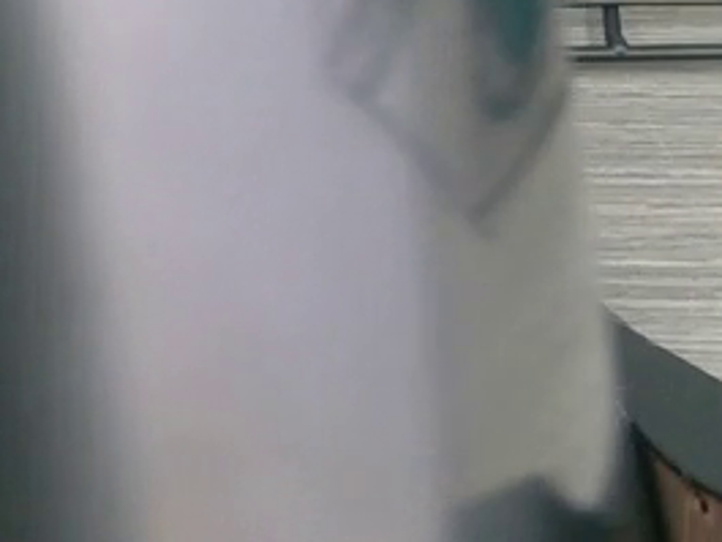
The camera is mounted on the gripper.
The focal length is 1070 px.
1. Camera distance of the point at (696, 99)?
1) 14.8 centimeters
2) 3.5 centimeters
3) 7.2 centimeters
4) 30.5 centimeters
4
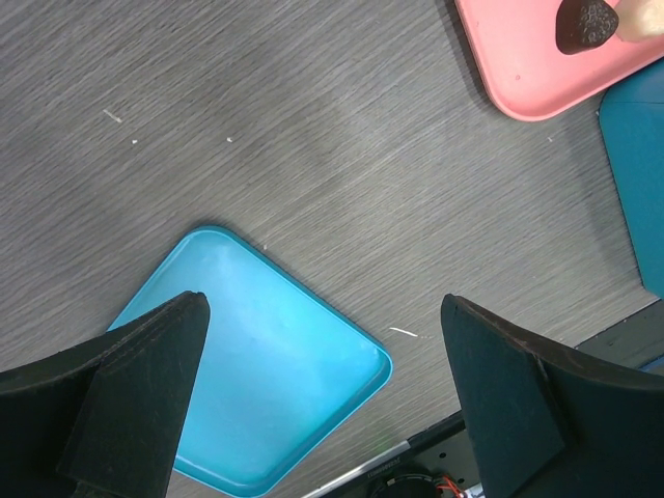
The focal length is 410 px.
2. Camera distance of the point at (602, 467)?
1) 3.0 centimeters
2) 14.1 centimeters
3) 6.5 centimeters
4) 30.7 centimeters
3
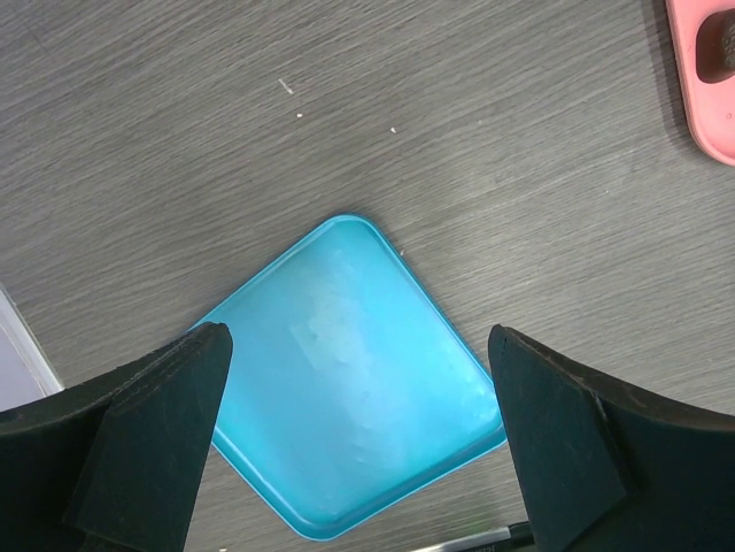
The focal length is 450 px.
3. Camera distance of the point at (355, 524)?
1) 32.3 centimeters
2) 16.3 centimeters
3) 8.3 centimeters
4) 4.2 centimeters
1
